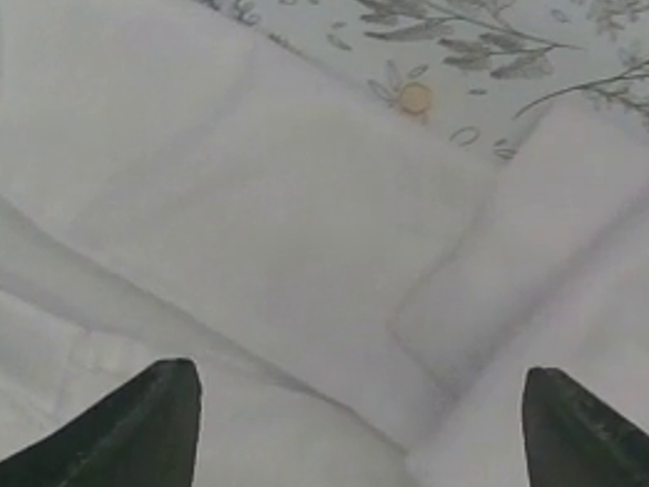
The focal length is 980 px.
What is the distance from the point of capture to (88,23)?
0.346 metres

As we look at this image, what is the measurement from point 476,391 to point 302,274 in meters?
0.068

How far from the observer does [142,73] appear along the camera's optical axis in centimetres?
34.4

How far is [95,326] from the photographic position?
335 millimetres

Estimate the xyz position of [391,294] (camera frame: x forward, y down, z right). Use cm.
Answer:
(32.0, 1.7, 2.2)

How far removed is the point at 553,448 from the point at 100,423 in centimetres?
5.8

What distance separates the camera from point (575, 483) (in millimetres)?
113

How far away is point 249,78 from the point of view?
0.337 m

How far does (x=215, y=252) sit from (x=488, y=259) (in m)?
0.091

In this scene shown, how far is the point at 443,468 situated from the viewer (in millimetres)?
305

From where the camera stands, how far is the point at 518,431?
0.298m

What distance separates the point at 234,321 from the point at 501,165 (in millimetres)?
102

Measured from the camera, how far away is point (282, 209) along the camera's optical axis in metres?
0.328

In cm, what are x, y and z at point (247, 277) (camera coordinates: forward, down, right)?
(32.6, 1.1, -2.5)

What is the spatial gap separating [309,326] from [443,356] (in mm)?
45

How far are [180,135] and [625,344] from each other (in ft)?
0.538

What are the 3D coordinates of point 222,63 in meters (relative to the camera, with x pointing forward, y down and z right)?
(0.340, -0.062, -0.035)

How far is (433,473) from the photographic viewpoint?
0.307 metres

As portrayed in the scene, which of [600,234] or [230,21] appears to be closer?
[600,234]

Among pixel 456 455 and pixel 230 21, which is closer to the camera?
pixel 456 455

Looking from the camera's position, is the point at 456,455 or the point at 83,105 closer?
the point at 456,455
